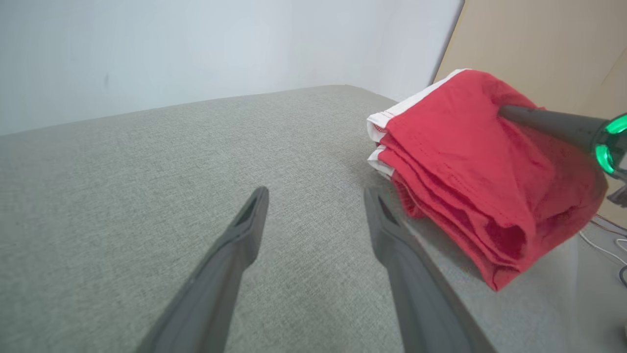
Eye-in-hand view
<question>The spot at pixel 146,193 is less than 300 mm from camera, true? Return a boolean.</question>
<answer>true</answer>
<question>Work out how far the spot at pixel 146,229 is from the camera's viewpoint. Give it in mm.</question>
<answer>145 mm</answer>
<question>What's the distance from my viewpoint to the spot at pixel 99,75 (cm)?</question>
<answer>37.8 cm</answer>
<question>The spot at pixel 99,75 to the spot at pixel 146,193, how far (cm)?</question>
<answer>37.1 cm</answer>
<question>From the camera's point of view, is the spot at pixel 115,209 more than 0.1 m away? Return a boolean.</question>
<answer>true</answer>
